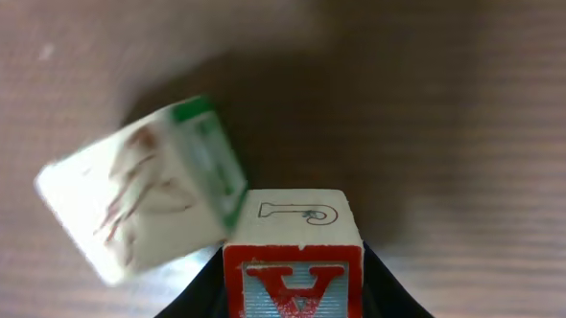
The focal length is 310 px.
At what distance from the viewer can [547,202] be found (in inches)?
3.59

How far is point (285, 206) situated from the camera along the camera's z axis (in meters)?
0.083

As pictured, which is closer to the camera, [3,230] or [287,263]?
[287,263]

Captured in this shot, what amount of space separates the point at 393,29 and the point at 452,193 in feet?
0.167

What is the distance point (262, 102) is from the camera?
8.7 centimetres

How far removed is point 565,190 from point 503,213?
0.061 ft

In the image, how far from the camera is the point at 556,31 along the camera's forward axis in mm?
79

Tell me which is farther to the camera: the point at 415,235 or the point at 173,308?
the point at 415,235

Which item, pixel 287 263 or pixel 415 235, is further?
pixel 415 235

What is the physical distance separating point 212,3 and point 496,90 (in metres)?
0.081

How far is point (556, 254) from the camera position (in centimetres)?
9.5

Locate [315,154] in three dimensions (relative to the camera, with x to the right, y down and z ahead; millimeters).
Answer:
(9, -1, 91)

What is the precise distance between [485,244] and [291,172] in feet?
0.214

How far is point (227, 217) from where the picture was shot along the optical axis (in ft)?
0.234

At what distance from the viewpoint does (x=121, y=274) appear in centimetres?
6.9

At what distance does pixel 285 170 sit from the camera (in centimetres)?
9.2

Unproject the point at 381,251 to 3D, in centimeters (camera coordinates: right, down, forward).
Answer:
(3.1, 2.9, 9.8)
